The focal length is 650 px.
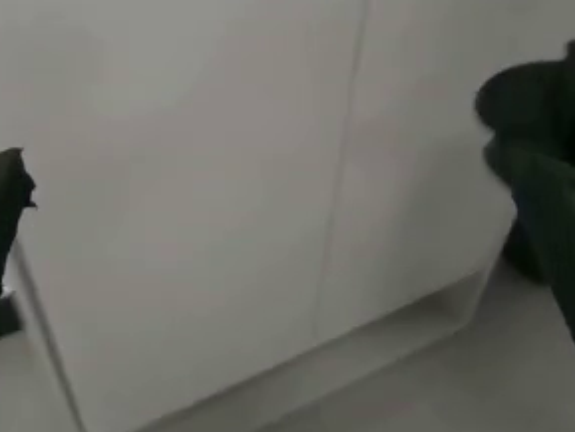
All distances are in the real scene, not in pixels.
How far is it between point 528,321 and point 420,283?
0.922 feet

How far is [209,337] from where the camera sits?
0.520 m

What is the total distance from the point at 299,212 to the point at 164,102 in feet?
0.543

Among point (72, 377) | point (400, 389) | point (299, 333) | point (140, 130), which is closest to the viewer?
point (140, 130)

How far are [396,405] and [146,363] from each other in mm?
389

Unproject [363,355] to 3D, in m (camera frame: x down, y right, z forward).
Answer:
(0.169, 0.089, 0.807)

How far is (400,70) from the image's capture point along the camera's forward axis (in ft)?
1.390

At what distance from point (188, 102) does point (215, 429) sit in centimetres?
47.5

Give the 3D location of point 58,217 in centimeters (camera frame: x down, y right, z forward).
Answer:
(0.1, -12.4, 33.9)

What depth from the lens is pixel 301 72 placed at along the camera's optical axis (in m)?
0.377

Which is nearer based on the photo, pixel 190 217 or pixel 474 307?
pixel 190 217

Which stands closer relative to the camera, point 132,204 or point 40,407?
point 132,204

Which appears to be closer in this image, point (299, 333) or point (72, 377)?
point (72, 377)

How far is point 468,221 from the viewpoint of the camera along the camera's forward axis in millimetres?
618

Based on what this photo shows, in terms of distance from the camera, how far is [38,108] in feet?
0.947

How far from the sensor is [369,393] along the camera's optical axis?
783mm

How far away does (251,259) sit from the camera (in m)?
0.478

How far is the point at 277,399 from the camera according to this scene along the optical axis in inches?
29.51

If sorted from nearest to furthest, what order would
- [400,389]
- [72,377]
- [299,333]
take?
[72,377], [299,333], [400,389]

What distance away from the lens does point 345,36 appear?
0.377 metres

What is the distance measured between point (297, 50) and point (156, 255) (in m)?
0.155

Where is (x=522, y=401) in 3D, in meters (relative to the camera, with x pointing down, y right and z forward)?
(0.219, 0.275, 0.802)

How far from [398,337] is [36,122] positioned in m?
0.627
